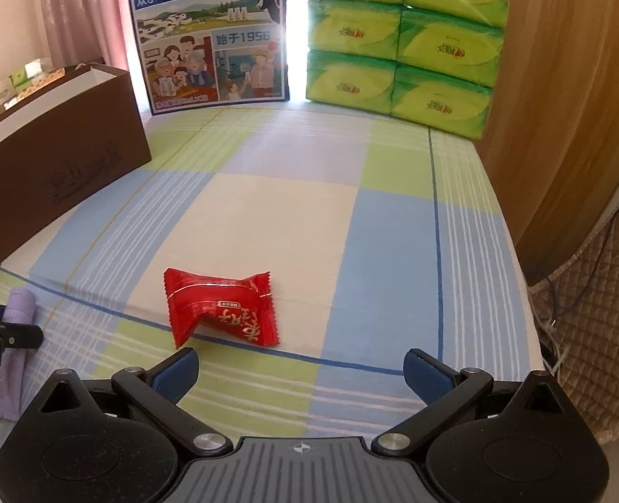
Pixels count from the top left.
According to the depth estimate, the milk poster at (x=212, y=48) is 361 mm from the camera.
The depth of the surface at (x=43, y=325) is 184 mm.
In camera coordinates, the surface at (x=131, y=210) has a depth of 273 mm.
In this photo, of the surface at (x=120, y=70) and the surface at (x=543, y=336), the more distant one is the surface at (x=543, y=336).
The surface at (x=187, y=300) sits 168 mm from the camera.
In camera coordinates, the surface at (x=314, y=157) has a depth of 325 mm.
